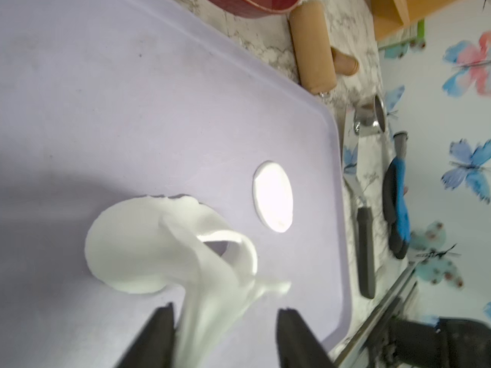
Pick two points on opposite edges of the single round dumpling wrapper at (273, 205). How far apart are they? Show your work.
Real size ~ 6.4 cm
Opposite edges: (268, 161), (277, 232)
Size in pixels = sqrt((277 - 268)**2 + (232 - 161)**2) = 72 px
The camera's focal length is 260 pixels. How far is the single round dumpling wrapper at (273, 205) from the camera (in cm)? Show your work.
Distance = focal length * real size / size in pixels = 260 * 6.4 / 72 = 23.1 cm
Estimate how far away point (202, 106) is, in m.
0.19
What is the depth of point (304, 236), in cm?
28.3
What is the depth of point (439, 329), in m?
0.37
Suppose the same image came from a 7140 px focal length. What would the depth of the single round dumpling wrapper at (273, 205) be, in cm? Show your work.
Distance = focal length * real size / size in pixels = 7140 * 6.4 / 72 = 634.7 cm
